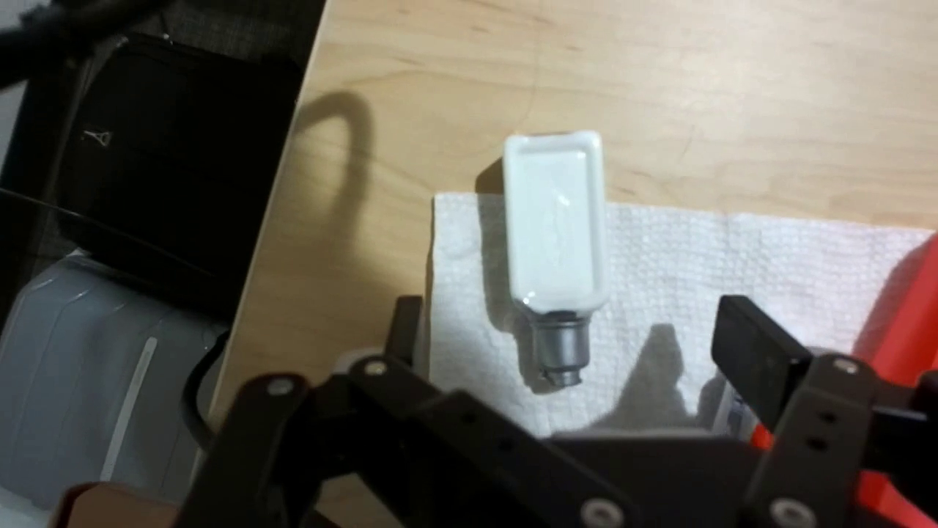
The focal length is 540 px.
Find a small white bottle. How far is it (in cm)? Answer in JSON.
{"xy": [557, 226], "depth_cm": 16.7}
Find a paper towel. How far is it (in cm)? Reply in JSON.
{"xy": [666, 271], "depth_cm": 18.5}
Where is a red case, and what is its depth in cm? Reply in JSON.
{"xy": [913, 338], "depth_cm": 16.5}
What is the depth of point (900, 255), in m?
0.182
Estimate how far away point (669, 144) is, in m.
0.188
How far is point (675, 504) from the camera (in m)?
0.082
